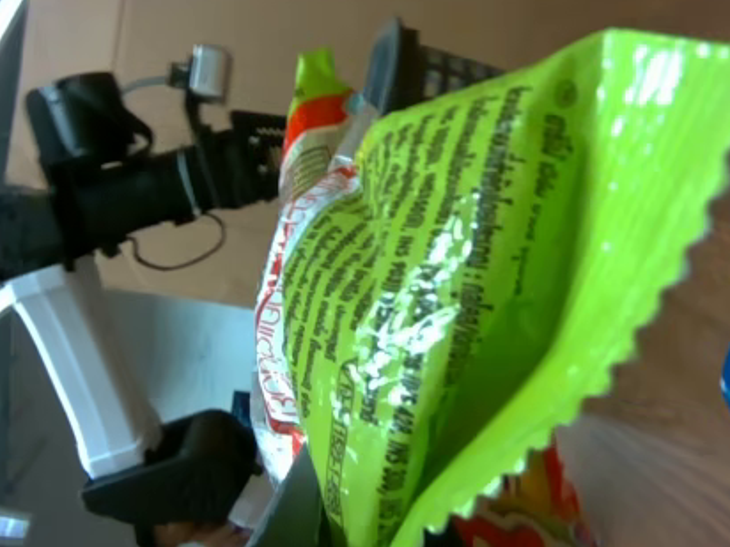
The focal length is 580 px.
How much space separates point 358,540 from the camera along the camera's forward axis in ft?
0.23

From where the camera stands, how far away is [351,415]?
7.3 cm

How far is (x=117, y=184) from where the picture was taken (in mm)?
444

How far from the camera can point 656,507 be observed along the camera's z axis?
49.2 centimetres

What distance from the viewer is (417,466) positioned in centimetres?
6.9

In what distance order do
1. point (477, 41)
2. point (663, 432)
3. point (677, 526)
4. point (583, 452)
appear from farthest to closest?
1. point (477, 41)
2. point (583, 452)
3. point (663, 432)
4. point (677, 526)

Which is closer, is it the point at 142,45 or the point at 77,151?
the point at 77,151

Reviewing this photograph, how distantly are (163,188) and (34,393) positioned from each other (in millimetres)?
3403

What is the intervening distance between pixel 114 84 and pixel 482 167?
1.479 feet

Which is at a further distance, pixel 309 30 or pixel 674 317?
pixel 309 30

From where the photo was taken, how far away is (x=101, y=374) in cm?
47.8

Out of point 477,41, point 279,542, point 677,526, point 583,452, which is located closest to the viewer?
point 279,542

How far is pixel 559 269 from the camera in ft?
0.23

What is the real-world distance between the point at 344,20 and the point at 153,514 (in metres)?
0.78

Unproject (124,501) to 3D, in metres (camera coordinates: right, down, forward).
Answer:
(-0.204, 0.194, 0.488)

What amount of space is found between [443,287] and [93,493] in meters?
0.51

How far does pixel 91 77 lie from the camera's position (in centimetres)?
43.1

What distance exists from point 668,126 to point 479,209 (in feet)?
0.07

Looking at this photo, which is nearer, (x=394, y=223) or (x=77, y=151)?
(x=394, y=223)

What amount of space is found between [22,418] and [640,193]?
3.91 meters

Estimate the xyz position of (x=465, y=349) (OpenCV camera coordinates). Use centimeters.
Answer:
(1.2, 0.9, 6.8)

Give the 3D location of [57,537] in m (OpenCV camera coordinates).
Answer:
(-1.874, 1.609, 3.487)

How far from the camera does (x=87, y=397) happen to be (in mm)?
478
